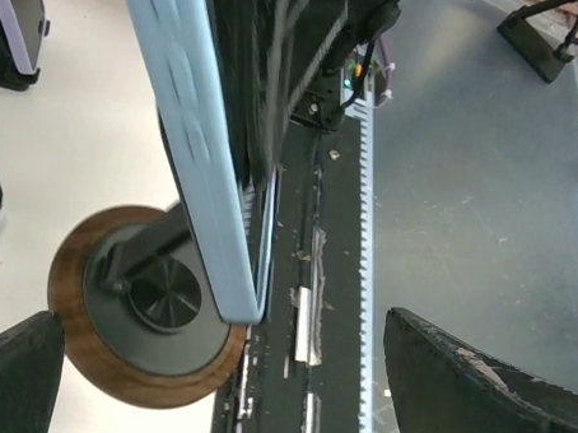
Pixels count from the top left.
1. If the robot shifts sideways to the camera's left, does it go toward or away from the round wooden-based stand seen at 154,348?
toward
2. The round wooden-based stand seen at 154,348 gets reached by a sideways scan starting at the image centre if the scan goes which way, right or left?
left
